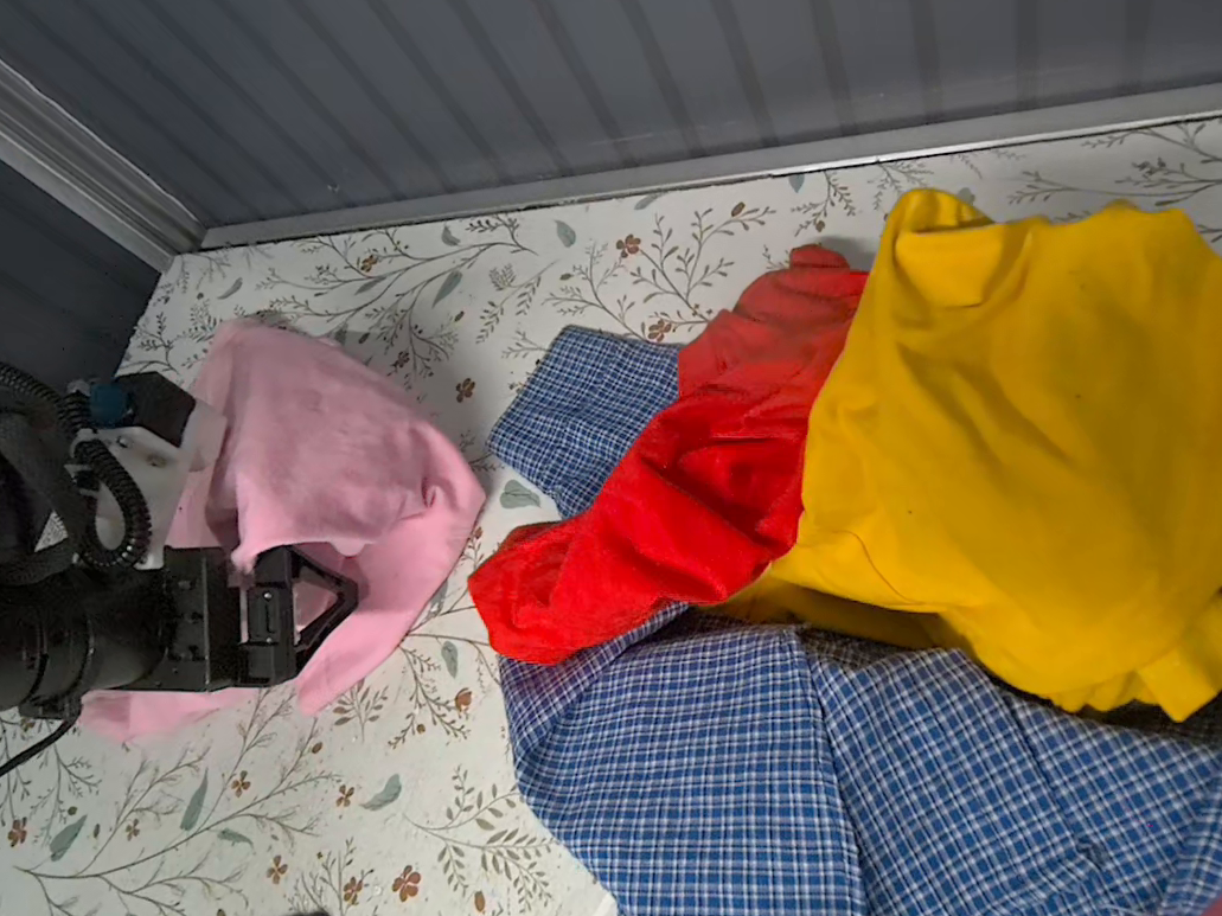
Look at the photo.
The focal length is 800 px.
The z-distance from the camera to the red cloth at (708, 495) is 33 cm.
